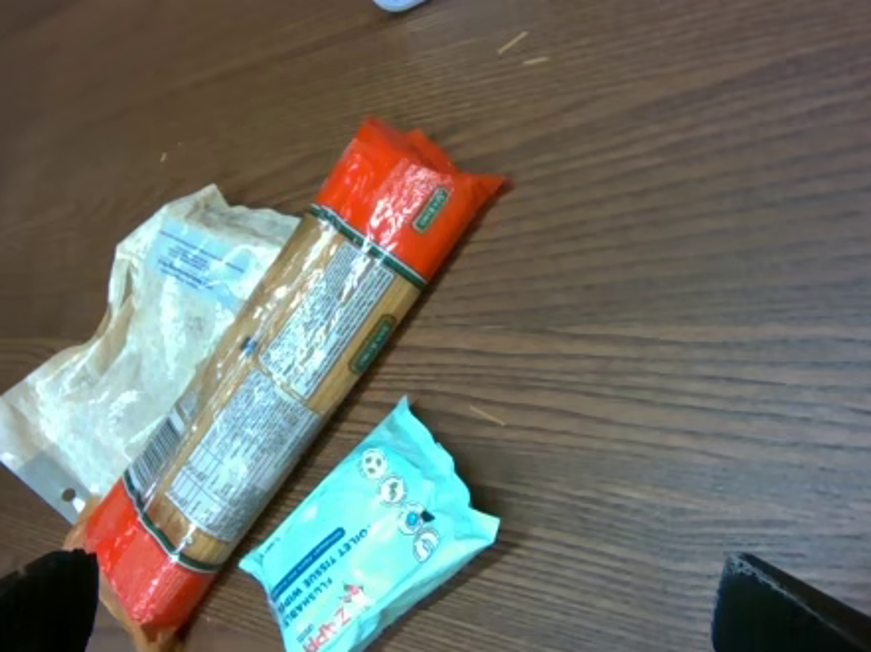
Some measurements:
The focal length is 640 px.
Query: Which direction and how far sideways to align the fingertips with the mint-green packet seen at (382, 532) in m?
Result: left: 0.009 meters
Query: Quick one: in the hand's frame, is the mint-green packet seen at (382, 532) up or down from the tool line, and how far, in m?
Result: down: 0.113 meters
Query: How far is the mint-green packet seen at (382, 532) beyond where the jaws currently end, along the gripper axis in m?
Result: 0.146 meters
